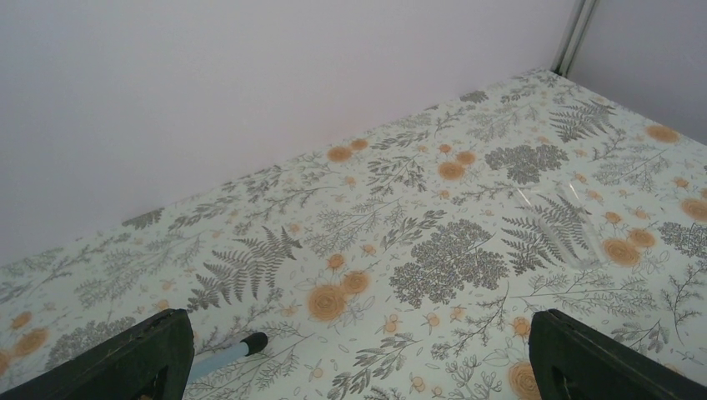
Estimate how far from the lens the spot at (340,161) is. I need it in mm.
Approx. 585 millimetres.

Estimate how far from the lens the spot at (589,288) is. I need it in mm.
Approx. 407 millimetres.

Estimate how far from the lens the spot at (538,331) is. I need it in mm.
Approx. 90 millimetres.

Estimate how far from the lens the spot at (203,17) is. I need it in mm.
Approx. 408 millimetres.

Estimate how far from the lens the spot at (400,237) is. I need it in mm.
Approx. 471 millimetres.

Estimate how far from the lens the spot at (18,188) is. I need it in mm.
Approx. 426 millimetres.

